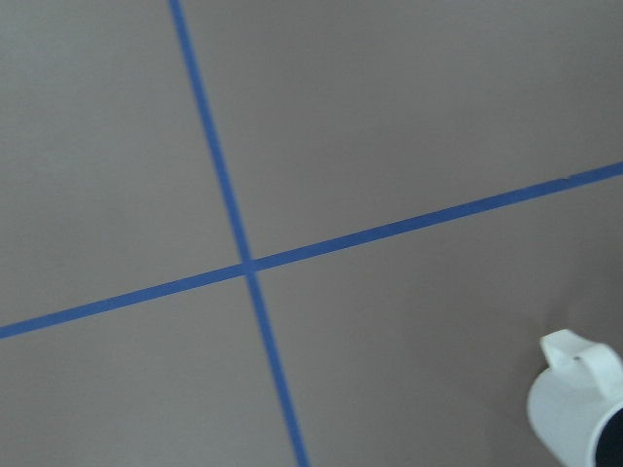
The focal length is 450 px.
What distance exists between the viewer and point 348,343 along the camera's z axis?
37.2 cm

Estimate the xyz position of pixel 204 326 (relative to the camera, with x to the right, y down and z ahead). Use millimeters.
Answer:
(-90, 76, 382)

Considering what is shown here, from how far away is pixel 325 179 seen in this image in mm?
376

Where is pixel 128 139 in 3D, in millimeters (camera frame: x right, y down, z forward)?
(-158, -83, 389)

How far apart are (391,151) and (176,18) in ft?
0.710

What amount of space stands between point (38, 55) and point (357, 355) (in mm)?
380

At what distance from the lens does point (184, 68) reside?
1.268 feet

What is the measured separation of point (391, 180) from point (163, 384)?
258 mm

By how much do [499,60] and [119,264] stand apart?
35.8 cm

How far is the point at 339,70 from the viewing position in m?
0.375

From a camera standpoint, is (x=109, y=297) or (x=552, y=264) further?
(x=109, y=297)

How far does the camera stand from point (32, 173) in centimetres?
39.6

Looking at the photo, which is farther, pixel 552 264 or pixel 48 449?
pixel 48 449

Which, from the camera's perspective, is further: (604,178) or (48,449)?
(48,449)

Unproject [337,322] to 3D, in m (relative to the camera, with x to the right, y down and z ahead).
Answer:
(0.021, 0.071, 0.373)

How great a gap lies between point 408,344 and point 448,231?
9.8 cm

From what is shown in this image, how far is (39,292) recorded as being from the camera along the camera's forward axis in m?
0.394

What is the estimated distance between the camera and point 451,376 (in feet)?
1.198

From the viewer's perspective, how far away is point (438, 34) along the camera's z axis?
369 mm

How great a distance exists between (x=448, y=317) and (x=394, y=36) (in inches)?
9.21

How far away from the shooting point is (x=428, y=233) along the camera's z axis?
36.8cm
